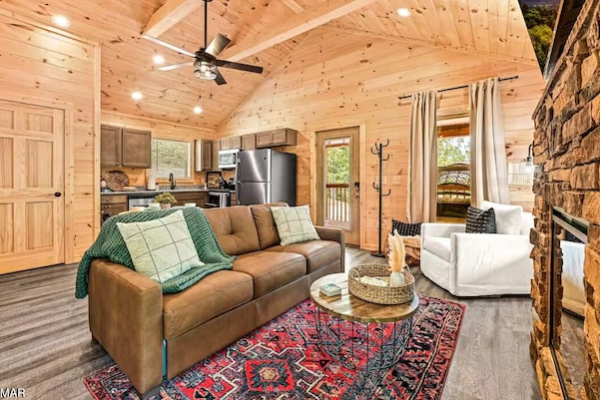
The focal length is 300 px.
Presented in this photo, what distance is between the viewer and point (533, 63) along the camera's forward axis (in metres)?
3.48

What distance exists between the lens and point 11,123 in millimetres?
3540

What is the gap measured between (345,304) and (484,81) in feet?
11.5

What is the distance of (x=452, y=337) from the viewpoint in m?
2.16

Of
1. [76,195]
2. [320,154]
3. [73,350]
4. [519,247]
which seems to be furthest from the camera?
[320,154]

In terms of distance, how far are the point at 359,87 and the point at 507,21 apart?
2.23 meters

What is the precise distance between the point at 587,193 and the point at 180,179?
22.8ft

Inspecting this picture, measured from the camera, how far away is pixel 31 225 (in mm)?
3733

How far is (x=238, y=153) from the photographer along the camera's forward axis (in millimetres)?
5811

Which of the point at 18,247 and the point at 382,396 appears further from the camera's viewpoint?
the point at 18,247

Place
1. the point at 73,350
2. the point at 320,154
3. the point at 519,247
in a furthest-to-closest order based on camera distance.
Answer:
the point at 320,154, the point at 519,247, the point at 73,350

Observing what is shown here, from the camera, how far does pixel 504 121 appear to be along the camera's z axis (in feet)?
12.1

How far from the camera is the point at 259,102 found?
20.9ft

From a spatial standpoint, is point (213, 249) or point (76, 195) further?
point (76, 195)

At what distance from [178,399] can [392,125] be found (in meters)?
4.20

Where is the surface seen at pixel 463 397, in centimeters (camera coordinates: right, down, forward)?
(85, 102, 158)

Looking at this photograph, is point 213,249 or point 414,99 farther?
point 414,99

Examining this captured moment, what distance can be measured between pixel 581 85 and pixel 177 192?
5.99 meters

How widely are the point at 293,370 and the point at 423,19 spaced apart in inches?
151

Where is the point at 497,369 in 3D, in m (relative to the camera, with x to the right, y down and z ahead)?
(1.17, 1.00, 1.80)

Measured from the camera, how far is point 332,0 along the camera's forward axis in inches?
142

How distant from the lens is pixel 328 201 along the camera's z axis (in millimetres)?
5583

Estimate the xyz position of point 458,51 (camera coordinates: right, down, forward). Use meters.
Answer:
(2.07, -1.95, 3.97)
